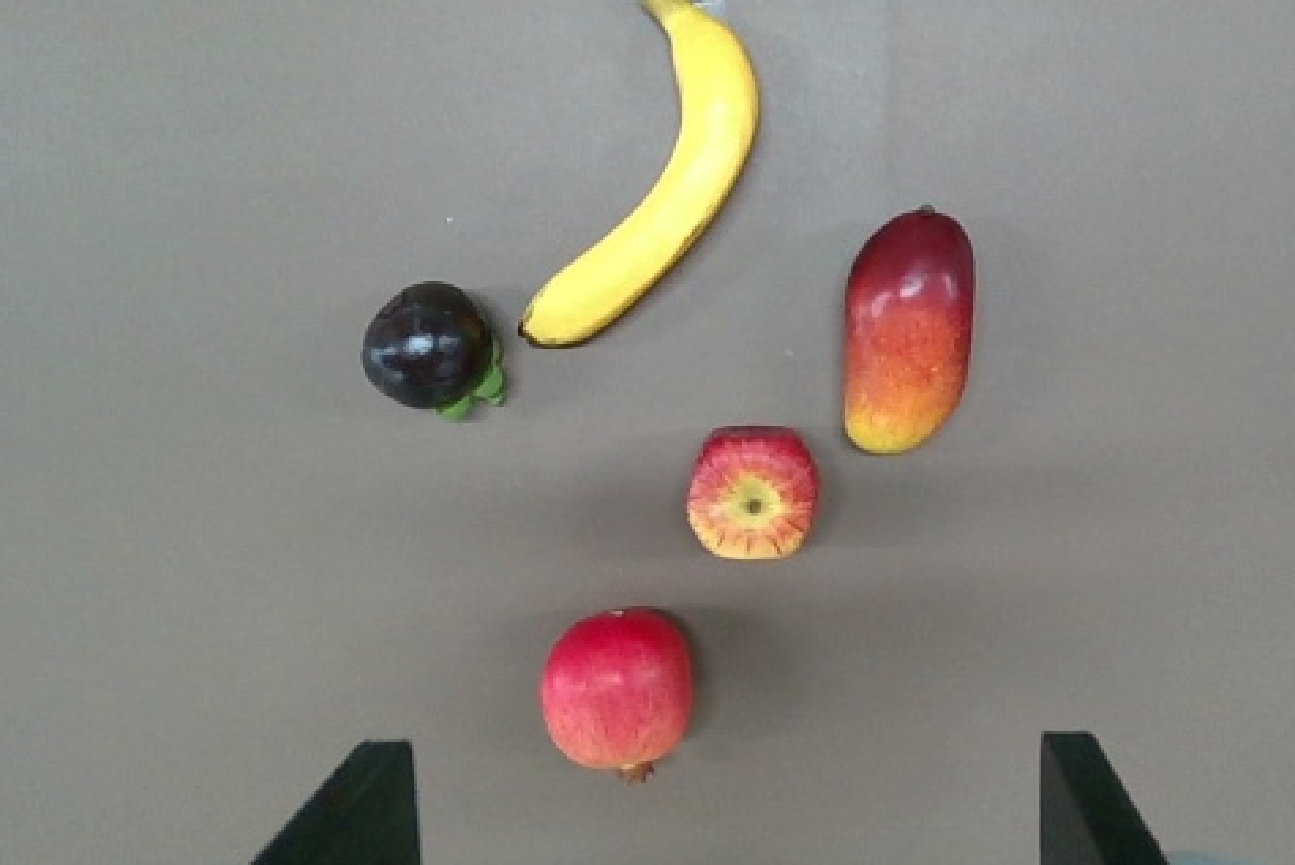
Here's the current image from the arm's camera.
Q1. Looking from the apple near (753, 492) in the image, is the banana near (704, 167) up or down?
A1. up

Q2. For grasp planning: is the width of the apple near (753, 492) less than 10 cm? Reply YES or NO.
A2. YES

